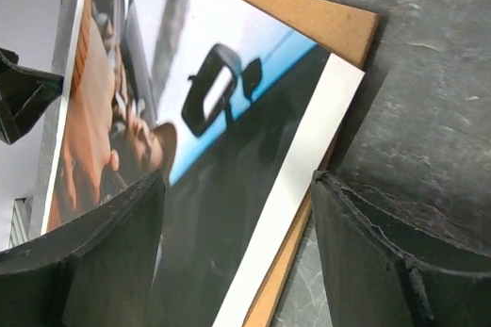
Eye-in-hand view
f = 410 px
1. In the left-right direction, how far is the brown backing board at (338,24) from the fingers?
My estimate is 3.7 cm to the right.
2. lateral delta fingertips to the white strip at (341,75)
About 3.8 cm to the right.
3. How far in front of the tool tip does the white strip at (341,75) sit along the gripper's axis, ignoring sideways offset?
2.7 cm or so.
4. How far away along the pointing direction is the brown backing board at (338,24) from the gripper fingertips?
That'd be 4.2 cm.
